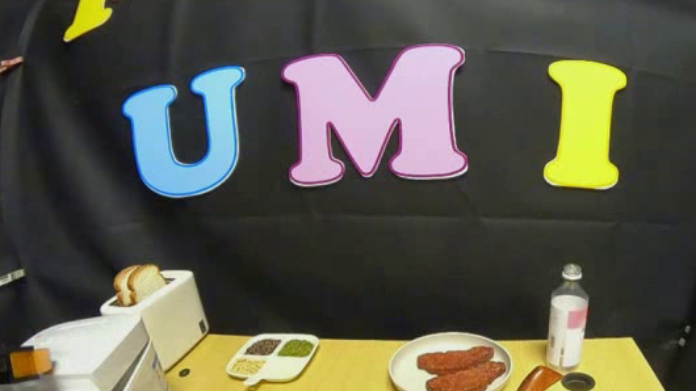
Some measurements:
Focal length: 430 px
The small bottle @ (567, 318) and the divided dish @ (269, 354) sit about 54 cm from each other.
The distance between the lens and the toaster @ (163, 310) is 75 cm.
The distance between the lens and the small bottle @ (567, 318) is 53 cm.
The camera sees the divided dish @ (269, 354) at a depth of 73 cm.
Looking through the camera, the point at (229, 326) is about 94 cm away.
